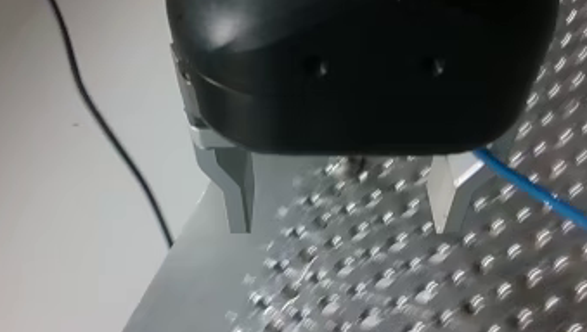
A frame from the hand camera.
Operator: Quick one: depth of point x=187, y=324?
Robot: The camera is 25.1 cm from point x=187, y=324.
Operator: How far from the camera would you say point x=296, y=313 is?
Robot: Looks like 24.4 cm.
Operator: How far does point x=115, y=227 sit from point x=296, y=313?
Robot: Around 100.2 cm, point to point.
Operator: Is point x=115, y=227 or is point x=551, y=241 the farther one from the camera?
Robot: Point x=115, y=227.
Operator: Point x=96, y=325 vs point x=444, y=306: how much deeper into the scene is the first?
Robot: That's about 80.6 cm.
